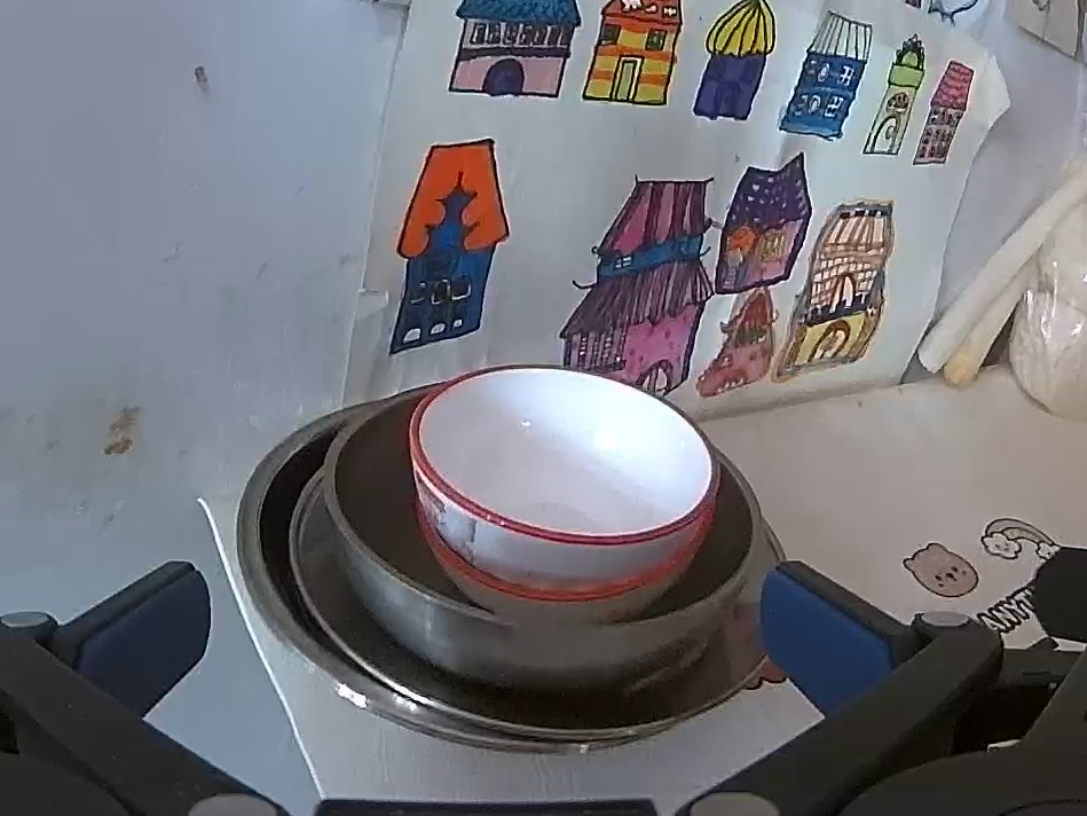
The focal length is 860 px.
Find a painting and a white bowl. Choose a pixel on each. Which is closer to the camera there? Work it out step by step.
Painting: pixel (517, 10), depth ≈ 27.6 cm
White bowl: pixel (548, 476), depth ≈ 23.9 cm
Comparison: 23.9 < 27.6
Closer to the camera: white bowl
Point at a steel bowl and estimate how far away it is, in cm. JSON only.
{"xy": [390, 564], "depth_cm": 21.4}
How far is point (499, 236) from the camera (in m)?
0.319
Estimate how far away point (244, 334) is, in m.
0.288
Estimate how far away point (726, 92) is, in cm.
33.6
